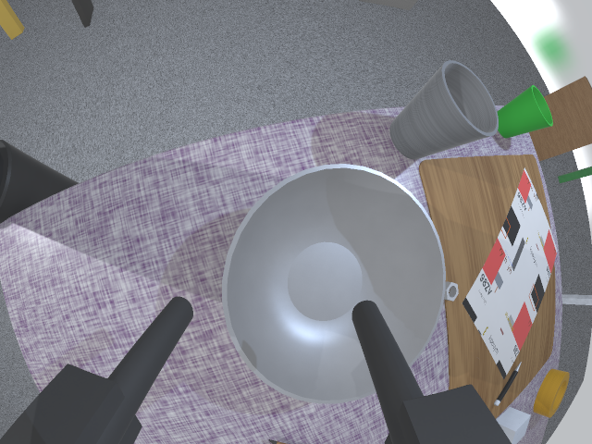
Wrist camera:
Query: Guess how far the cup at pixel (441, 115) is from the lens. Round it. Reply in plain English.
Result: The camera sees the cup at pixel (441, 115) at a depth of 7 in.
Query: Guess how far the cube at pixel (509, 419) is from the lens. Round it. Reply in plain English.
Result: The camera sees the cube at pixel (509, 419) at a depth of 10 in.
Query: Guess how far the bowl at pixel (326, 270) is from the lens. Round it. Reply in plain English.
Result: The camera sees the bowl at pixel (326, 270) at a depth of 8 in.
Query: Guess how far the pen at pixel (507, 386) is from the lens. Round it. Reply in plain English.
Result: The camera sees the pen at pixel (507, 386) at a depth of 10 in.
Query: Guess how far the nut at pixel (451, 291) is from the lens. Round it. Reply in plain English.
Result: The camera sees the nut at pixel (451, 291) at a depth of 10 in.
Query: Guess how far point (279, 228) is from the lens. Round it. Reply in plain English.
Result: The camera sees point (279, 228) at a depth of 8 in.
